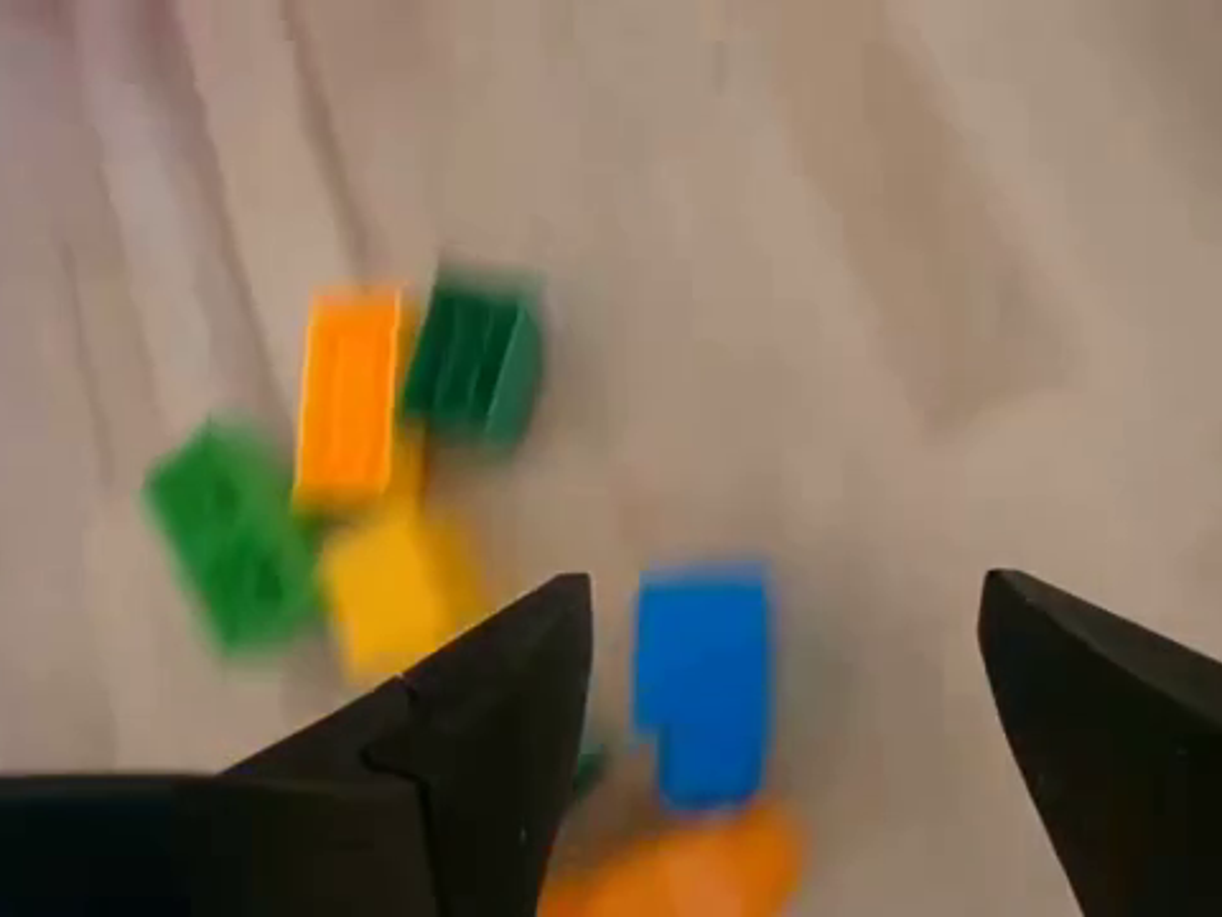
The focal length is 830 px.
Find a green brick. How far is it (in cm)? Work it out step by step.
Location: (222, 482)
Edges: (194, 437), (286, 638)
Size in pixels = √((286 − 194)² + (638 − 437)²) = 221 px
Physical size ≈ 6.5 cm
Distance from the camera = focal length × physical size ÷ size in pixels = 830 × 6.5 ÷ 221 = 24.4 cm
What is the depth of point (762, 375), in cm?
24.6
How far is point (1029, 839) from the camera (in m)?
0.214
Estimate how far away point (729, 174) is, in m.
0.257
